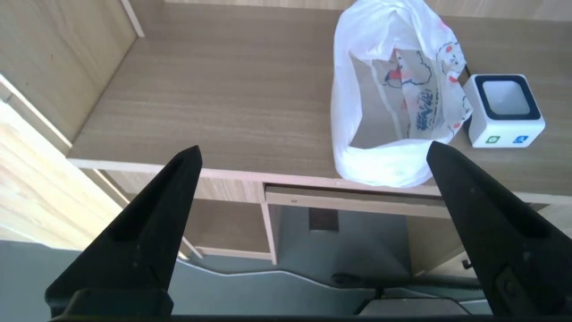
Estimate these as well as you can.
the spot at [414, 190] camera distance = 0.451 m
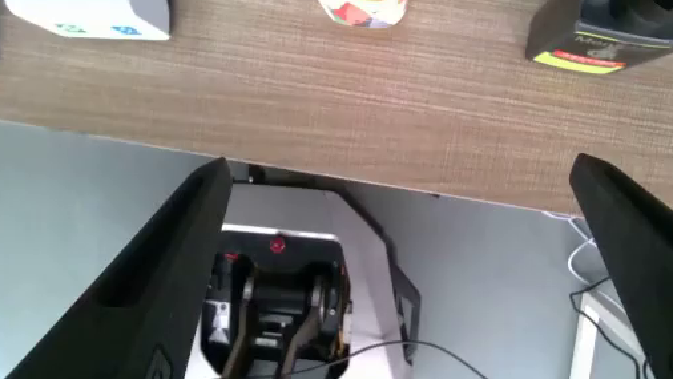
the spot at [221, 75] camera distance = 0.352 m
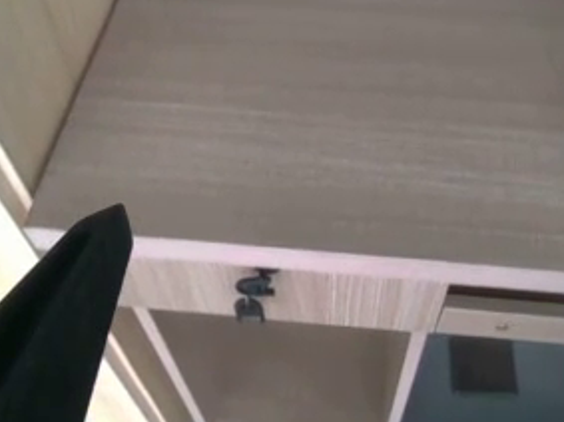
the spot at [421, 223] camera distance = 0.455 m
